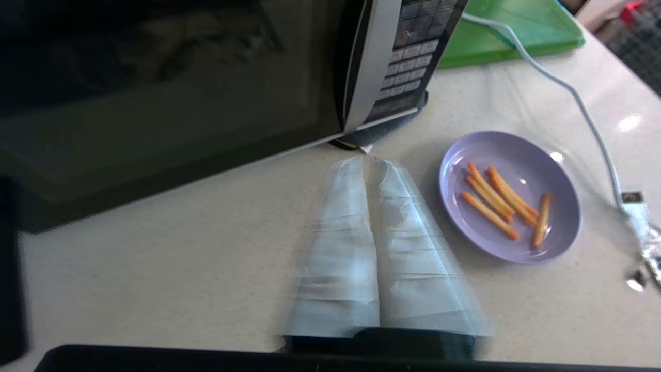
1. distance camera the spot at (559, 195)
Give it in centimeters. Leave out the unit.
46.0
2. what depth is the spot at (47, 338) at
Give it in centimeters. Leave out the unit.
32.7
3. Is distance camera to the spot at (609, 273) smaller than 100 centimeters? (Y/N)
Y.
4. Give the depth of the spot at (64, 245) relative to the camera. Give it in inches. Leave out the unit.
14.1
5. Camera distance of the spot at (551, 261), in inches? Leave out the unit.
17.2
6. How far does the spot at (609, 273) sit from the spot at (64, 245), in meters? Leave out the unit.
0.664
